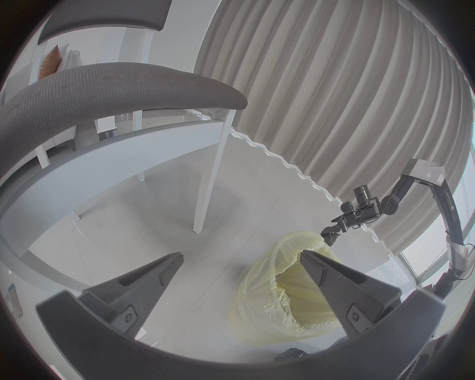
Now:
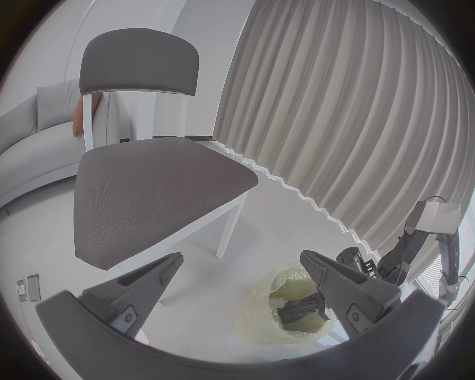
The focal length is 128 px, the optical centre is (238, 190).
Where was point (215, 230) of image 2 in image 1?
[190, 200]
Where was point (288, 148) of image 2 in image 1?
[271, 112]
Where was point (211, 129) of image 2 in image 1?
hidden
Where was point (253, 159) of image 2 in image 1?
[232, 126]
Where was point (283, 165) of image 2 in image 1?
[265, 131]
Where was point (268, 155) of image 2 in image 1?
[249, 120]
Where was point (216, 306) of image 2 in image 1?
[199, 296]
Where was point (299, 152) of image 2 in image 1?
[283, 116]
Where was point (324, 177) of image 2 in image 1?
[310, 144]
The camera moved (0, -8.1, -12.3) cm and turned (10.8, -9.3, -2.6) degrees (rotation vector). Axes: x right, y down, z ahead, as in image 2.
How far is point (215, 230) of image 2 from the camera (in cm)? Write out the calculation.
Match in image 1: (190, 200)
Lens distortion: small
Without the rotation = (190, 200) rotated by (-10.8, 9.3, 2.6) degrees = (211, 222)
Parallax in y = 222 − 230 = -8 px, too small to triangulate
Estimated depth ≈ 69.4 cm
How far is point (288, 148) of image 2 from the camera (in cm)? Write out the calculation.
Match in image 1: (271, 112)
Lens distortion: too large to triangulate
Estimated depth ≈ 132.3 cm
